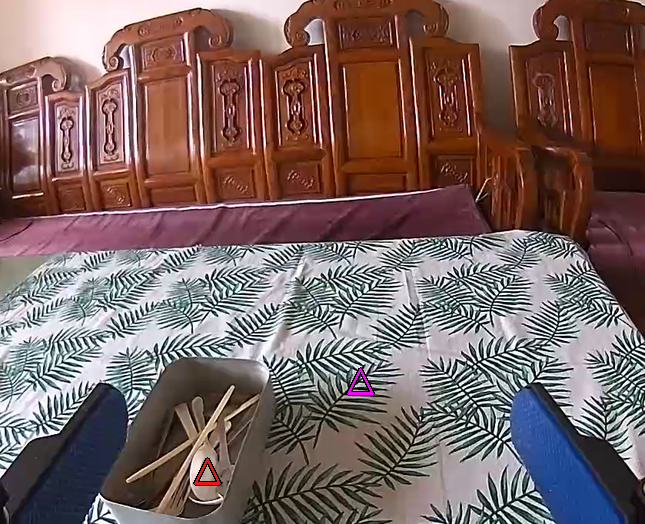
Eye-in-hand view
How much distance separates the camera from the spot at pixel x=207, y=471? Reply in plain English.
Depth: 39.0cm.
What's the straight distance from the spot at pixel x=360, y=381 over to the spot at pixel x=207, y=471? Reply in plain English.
Estimated: 21.1cm.
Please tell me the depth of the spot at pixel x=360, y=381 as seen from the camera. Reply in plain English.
The camera is 53.3cm from the spot at pixel x=360, y=381.
